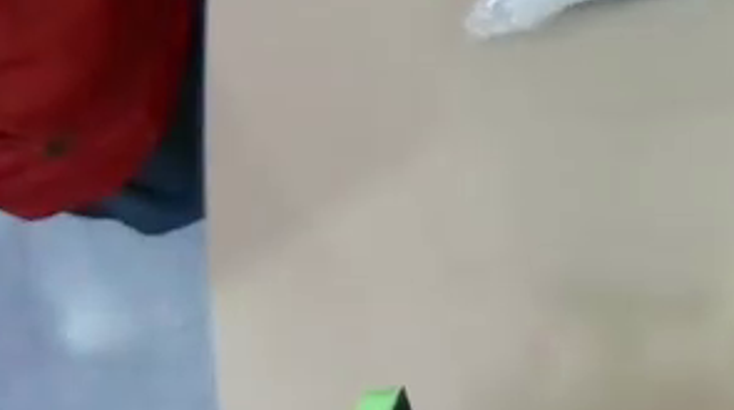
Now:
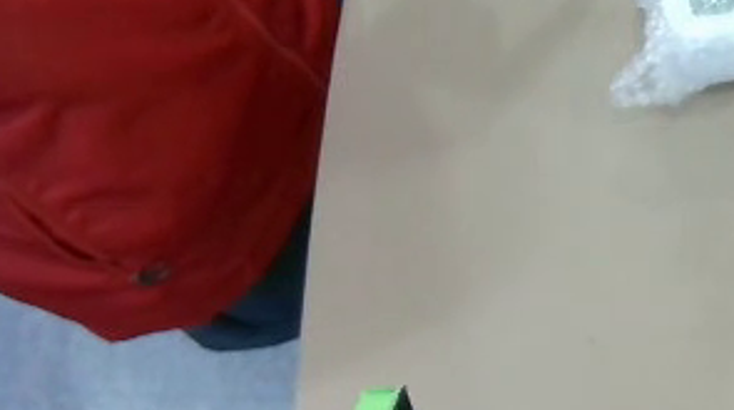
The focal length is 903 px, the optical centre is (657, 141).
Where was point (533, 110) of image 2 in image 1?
[398, 42]
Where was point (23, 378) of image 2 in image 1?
out of view
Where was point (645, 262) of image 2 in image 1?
[516, 188]
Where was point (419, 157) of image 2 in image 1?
[294, 100]
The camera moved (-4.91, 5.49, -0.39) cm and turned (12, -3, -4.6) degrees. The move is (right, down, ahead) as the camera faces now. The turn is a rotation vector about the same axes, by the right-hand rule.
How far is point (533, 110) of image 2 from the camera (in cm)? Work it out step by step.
Match in image 1: (398, 42)
Lens distortion: too large to triangulate
Estimated depth ≈ 49.9 cm
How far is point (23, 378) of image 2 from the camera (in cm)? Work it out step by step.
Match in image 1: out of view, so can't triangulate
Estimated depth ≈ 146.1 cm
